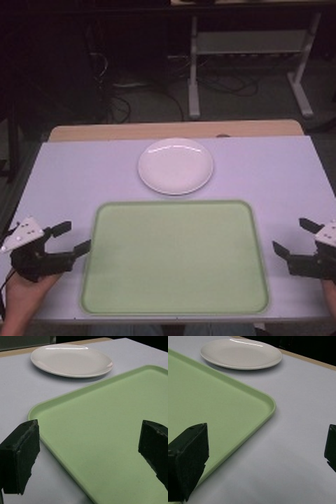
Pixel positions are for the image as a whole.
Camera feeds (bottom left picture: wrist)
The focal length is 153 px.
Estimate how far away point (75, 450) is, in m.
0.195
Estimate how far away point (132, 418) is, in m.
0.258
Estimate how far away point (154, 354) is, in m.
0.540
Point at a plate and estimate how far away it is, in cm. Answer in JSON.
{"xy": [71, 360], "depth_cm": 40.6}
